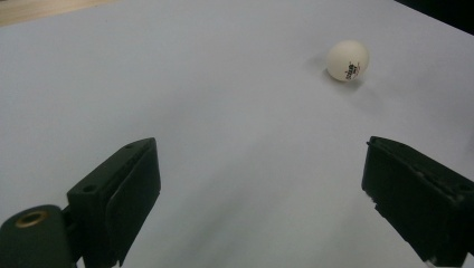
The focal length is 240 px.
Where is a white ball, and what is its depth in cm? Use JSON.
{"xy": [348, 55], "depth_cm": 22.7}
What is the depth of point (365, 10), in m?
0.363
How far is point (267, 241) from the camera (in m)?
0.153
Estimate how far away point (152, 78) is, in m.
0.227
